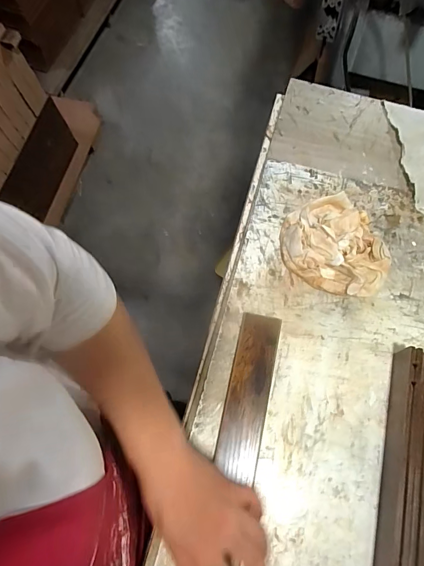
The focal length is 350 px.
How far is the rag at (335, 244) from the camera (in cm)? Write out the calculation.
Opposite edges: (279, 249), (388, 249)
Physical size ≈ 13.5 cm
Size in the image = 388 - 279 = 109 px
Distance = focal length × physical size / size in the image = 350 × 13.5 / 109 = 43.3 cm
